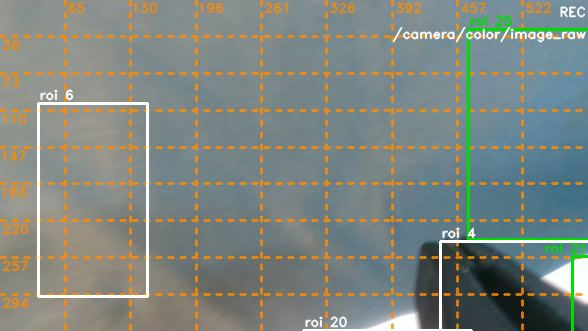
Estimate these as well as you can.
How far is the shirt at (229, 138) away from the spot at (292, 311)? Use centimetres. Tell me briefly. Somewhere around 9.9 cm.
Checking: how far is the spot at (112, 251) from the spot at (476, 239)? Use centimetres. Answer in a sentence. I get 19.9 cm.
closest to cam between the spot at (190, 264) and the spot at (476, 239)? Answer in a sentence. The spot at (190, 264) sits closer.
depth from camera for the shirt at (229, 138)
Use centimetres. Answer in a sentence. Its depth is about 19.4 cm.
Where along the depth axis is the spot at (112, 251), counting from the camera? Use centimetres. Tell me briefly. Approximately 19.1 cm.
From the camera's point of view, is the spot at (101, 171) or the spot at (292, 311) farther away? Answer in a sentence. The spot at (292, 311) is more distant.
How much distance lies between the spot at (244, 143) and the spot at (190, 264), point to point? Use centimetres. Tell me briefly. Roughly 6.4 cm in a straight line.
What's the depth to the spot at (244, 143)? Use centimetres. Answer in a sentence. It's 19.7 cm away.
